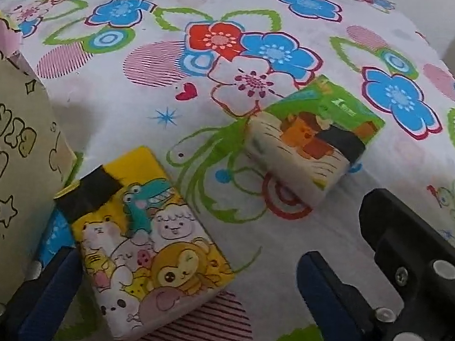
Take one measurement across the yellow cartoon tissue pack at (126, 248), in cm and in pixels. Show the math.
True span ≈ 4.8 cm
Opposite edges: (85, 270), (193, 214)
Span in the image = √((193 - 85)² + (270 - 214)²) = 122 px
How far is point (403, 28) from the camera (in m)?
0.282
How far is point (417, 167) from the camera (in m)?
0.156
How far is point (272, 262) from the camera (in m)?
0.128
